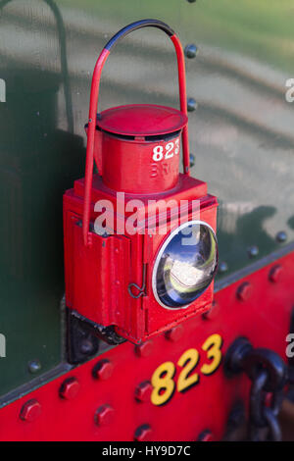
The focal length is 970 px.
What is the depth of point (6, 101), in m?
1.153
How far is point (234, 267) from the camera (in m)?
1.582
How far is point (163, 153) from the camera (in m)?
1.175
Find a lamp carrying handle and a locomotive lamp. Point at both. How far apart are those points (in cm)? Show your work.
Lamp carrying handle: at (94, 106), depth ~ 114.1 cm
Locomotive lamp: at (146, 240), depth ~ 116.3 cm
Gap across the image ~ 16.9 cm
Depth gap = 116.3 - 114.1 = 2.2 cm
Distance = sqrt(gap across the image**2 + depth gap**2) = sqrt(16.9**2 + 2.2**2) = 17.0 cm
